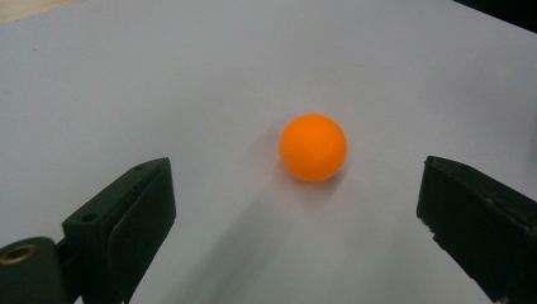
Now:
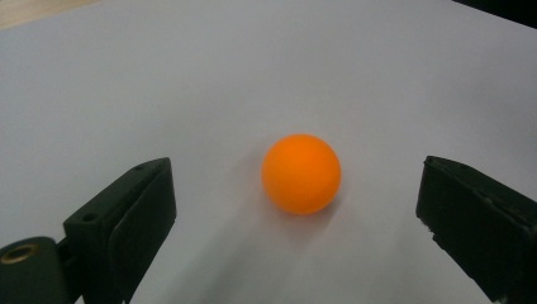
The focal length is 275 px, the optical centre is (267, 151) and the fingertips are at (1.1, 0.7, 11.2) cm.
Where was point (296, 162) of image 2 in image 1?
[310, 137]
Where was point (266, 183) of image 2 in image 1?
[283, 155]
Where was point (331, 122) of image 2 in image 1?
[337, 108]
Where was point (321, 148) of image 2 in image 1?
[330, 127]
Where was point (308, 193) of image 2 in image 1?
[319, 163]
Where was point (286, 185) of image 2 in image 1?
[301, 156]
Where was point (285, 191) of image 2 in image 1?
[299, 161]
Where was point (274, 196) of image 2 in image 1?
[289, 166]
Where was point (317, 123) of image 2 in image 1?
[325, 108]
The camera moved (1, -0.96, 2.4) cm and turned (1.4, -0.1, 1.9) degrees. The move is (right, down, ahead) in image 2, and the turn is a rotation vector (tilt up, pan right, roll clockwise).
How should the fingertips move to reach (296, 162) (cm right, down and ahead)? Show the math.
Match in image 1: (310, 137)
Lens distortion: small
Without the rotation = (310, 137) rotated by (-1.4, 0.1, -1.9) degrees = (310, 142)
Shift in y = 142 - 162 = -20 px
Pixels from centre = 142 - 151 = -9 px
Depth = (focal length * move down - pixels from centre * move ahead) / shift = (275 * (-0.96) - (-9) * 2.4) / (-20) = (-264 - (-21.6)) / (-20) = -242.4 / (-20) = 12.1 cm
Right of the camera = (x - centre x) * depth / focal length = (296 - 267) * 12.1 / 275 = 1.3 cm
Down from the camera = (y - centre y) * depth / focal length = (162 - 151) * 12.1 / 275 = 0.5 cm
From the fingertips = (right, down, depth) - fingertips = (1.3, 0.5, 12.1) - (1.1, 0.7, 11.2) = (0.2, -0.2, 0.9) cm
Between the fingers? maybe
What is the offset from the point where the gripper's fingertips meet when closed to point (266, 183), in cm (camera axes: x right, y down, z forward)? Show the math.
Match in image 1: (283, 155)
Lens distortion: small
Without the rotation = (283, 155) rotated by (-1.4, 0.1, -1.9) degrees = (284, 161)
Shift in y = 161 - 183 = -22 px
Pixels from centre = 161 - 151 = 10 px
Depth = (focal length * move down - pixels from centre * move ahead) / shift = (275 * (-0.96) - 10 * 2.4) / (-22) = (-264 - 24) / (-22) = -288 / (-22) = 13.1 cm
Right of the camera = (x - centre x) * depth / focal length = (266 - 267) * 13.1 / 275 = 0.0 cm
Down from the camera = (y - centre y) * depth / focal length = (183 - 151) * 13.1 / 275 = 1.5 cm
From the fingertips = (right, down, depth) - fingertips = (0.0, 1.5, 13.1) - (1.1, 0.7, 11.2) = (-1.1, 0.8, 1.9) cm
Between the fingers? maybe
